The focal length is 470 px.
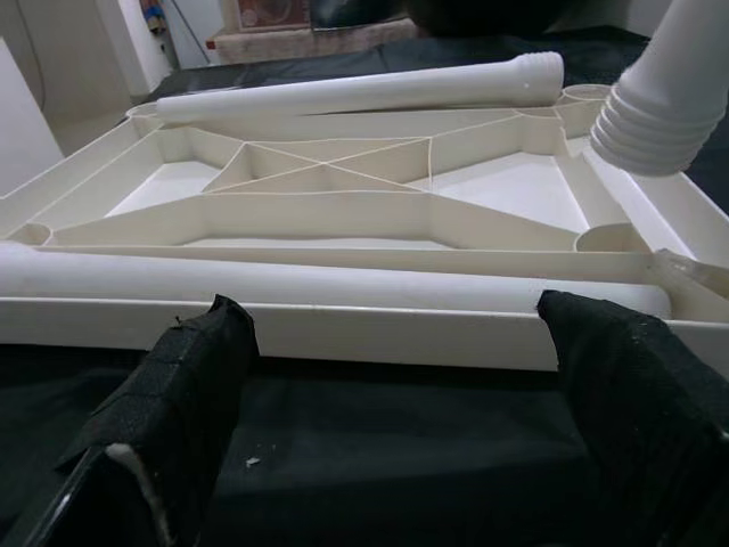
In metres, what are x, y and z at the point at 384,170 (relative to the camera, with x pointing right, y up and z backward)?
(0.011, 0.077, -0.352)

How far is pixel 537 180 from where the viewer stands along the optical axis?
0.348 meters

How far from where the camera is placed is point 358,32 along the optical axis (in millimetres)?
1064

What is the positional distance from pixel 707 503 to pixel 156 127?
0.497m

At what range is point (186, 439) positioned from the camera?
0.224ft

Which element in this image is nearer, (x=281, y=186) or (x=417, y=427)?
(x=417, y=427)

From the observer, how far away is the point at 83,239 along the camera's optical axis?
277mm

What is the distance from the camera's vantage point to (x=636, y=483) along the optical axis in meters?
0.070

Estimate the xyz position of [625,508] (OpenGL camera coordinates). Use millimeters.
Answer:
(39, -36, -71)

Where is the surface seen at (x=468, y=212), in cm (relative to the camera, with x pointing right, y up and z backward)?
(5.5, 3.3, -26.1)

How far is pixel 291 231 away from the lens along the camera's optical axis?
0.976 feet

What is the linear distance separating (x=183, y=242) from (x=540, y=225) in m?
0.218

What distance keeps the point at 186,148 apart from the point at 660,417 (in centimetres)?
45.6

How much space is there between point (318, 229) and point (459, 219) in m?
0.088

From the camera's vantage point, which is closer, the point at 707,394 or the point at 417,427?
the point at 707,394

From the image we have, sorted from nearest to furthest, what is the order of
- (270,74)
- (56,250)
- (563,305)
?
1. (563,305)
2. (56,250)
3. (270,74)

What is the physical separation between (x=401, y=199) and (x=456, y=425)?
13.7 centimetres

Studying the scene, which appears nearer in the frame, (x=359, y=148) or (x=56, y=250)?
(x=56, y=250)

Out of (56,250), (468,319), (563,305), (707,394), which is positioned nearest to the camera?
(707,394)

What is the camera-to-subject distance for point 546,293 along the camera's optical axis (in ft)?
0.351

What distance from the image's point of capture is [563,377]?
0.094m

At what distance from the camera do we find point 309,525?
0.168m

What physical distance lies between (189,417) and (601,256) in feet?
0.562
